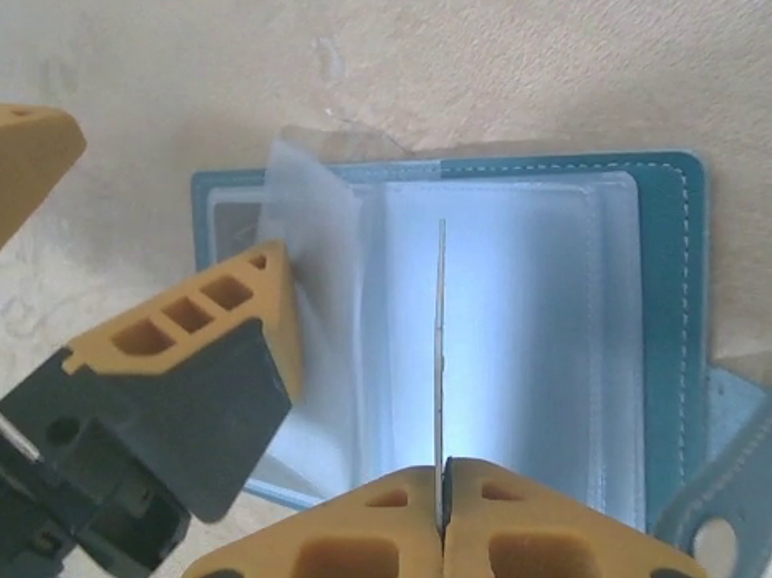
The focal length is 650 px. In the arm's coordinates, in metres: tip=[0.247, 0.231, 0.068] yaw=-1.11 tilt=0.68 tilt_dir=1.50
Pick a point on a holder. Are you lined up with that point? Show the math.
Holder: pixel (671, 280)
Where the gripper would land if lowered straight down: (599, 388)
Error right in the image ≈ 0.013 m
Error up in the image ≈ 0.025 m
Image right, in the arm's axes = (cos(yaw), sin(yaw)) = (cos(-1.11), sin(-1.11)) = (0.445, -0.896)
Image up, in the arm's axes = (-sin(yaw), cos(yaw)) = (0.896, 0.445)
Move = error right * image right + error up * image up = 0.013 * (0.445, -0.896) + 0.025 * (0.896, 0.445) = (0.028, -0.001) m
New position = tip + move = (0.247, 0.231) + (0.028, -0.001) = (0.275, 0.230) m
Distance to move = sqrt(0.028^2 + (-0.001)^2) = 0.028 m
Lined up (within 0.02 m)? 0.028 >= 0.02, so no
